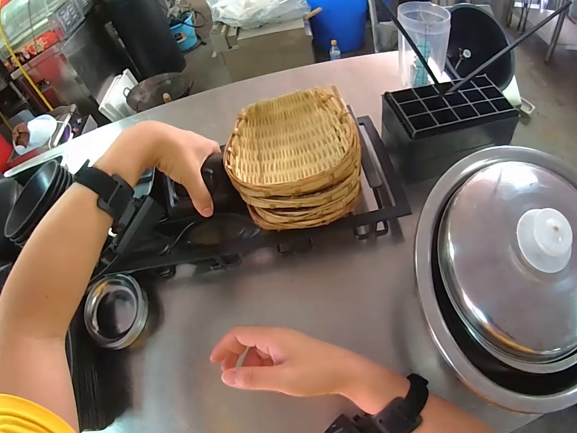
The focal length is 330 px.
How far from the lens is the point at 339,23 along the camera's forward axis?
1775mm

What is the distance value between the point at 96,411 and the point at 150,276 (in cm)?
21.3

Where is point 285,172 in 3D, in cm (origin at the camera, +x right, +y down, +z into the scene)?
(-0.3, -5.1, 37.8)

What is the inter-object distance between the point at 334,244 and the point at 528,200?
9.84 inches

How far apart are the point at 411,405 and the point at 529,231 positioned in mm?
184

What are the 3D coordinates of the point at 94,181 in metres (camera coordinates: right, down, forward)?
(-0.177, -0.031, 0.260)

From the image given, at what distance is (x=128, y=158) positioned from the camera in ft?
0.925

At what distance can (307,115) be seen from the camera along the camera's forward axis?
0.417 metres

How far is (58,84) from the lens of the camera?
154.0cm

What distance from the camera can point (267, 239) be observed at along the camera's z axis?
1.401 feet

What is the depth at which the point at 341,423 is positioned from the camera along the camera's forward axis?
263 millimetres

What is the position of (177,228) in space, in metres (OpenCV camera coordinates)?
(-0.152, 0.017, 0.430)

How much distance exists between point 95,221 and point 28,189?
0.288 meters

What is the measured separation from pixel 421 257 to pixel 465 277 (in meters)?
0.044

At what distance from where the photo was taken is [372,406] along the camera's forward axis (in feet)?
0.824

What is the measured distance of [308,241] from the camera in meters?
0.418

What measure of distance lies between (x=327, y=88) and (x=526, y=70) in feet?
7.103

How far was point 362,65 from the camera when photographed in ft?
1.996
